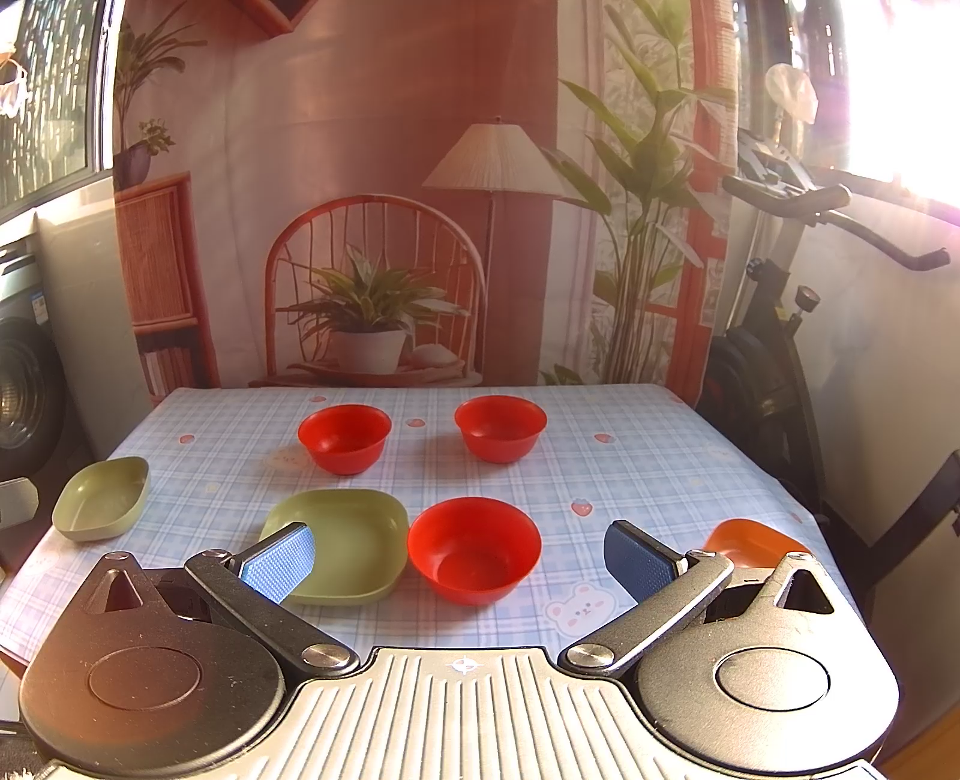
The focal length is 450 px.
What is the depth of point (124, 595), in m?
0.067
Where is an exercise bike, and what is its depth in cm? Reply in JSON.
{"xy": [755, 396], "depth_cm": 82.8}
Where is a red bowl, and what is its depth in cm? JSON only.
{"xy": [471, 548], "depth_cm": 43.4}
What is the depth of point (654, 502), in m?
0.499
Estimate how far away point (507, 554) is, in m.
0.419
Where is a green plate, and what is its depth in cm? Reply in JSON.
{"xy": [358, 526], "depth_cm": 45.3}
